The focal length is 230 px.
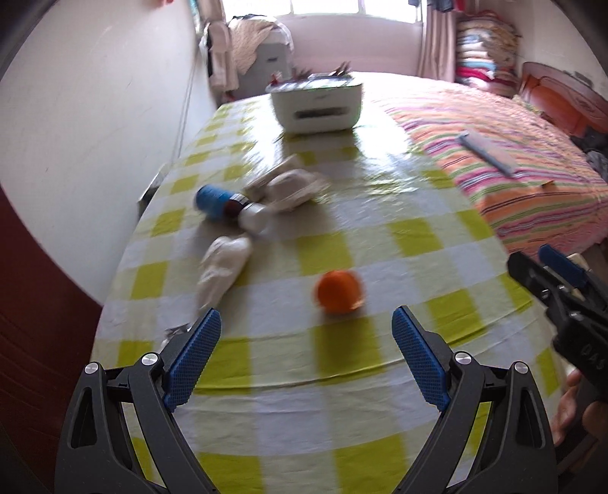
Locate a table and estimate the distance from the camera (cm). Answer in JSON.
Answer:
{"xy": [380, 235], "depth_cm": 26.7}

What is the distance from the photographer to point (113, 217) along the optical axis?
1.584 feet

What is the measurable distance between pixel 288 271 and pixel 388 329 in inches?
4.65

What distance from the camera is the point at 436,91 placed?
31.50 inches

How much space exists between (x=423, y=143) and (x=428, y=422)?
1.735ft

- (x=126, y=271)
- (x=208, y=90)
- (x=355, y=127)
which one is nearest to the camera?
(x=126, y=271)

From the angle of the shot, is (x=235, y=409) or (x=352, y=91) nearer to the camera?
(x=235, y=409)

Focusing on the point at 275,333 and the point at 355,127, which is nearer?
the point at 275,333

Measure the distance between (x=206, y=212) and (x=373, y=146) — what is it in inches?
13.32

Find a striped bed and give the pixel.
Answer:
(524, 179)

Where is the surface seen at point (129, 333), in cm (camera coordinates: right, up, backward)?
(-20.8, -10.1, -20.6)

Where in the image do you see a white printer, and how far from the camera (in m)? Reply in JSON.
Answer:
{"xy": [317, 104], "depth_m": 0.402}

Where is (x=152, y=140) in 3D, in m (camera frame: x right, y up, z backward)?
(-0.567, 0.402, -0.662)

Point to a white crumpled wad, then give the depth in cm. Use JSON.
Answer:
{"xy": [222, 268], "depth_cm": 22.4}

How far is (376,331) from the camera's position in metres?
0.193

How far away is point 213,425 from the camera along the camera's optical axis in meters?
0.146

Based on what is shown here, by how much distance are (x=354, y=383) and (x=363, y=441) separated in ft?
0.173

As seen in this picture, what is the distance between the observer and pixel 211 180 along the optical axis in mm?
396

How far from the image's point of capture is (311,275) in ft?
0.792

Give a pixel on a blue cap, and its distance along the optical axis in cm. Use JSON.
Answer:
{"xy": [231, 206], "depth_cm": 27.6}

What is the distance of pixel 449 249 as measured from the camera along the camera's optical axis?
0.242 m

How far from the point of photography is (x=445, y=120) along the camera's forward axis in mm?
519
